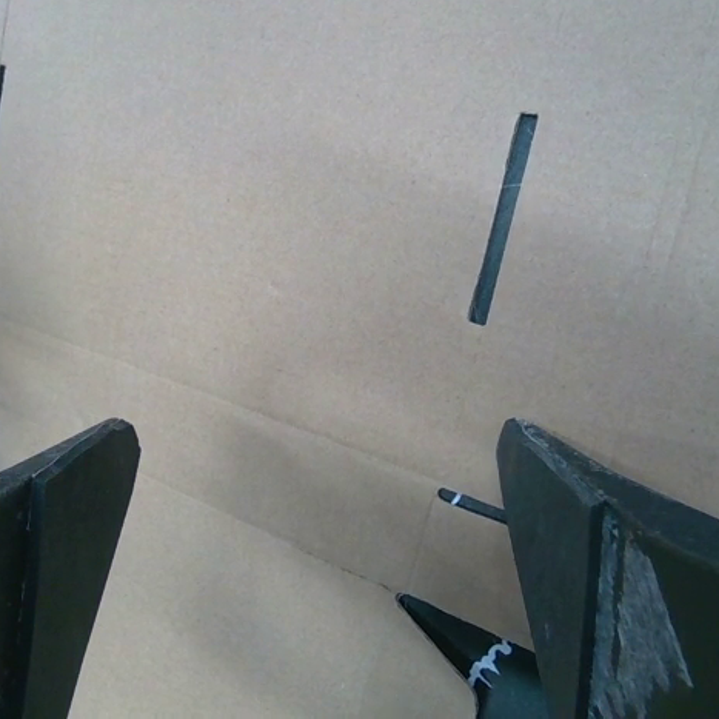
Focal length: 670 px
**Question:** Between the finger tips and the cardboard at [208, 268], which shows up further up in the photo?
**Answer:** The cardboard at [208, 268]

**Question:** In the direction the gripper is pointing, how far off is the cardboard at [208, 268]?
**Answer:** 64 millimeters

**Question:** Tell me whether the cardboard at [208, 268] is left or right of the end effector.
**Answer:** Left

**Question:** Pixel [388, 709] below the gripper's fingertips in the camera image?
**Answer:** Yes

